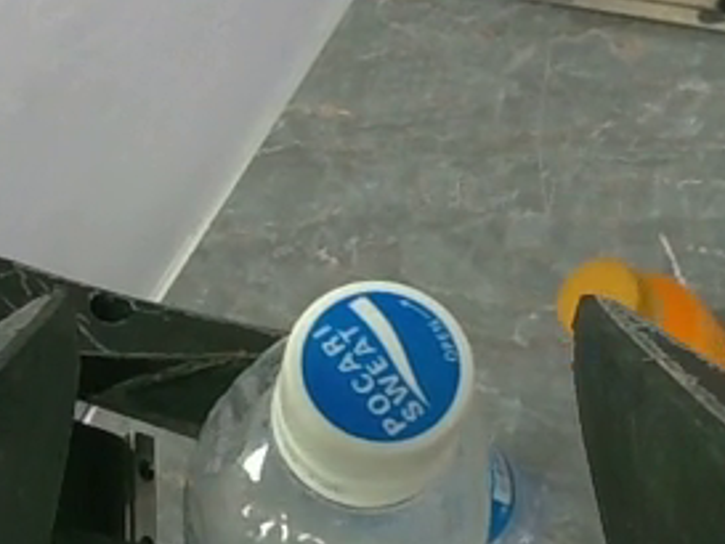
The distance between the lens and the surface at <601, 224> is 609 mm.
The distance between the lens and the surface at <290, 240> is 754 mm.
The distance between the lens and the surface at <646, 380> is 117 mm.
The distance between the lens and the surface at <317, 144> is 780 mm.
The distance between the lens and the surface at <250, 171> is 813 mm.
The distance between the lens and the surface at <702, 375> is 113 mm.
